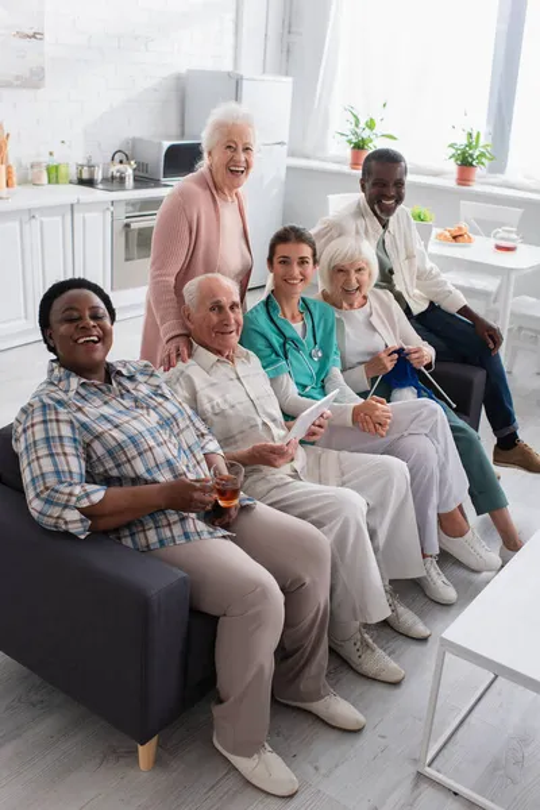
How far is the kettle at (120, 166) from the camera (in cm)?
517.2
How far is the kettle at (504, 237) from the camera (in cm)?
451.6
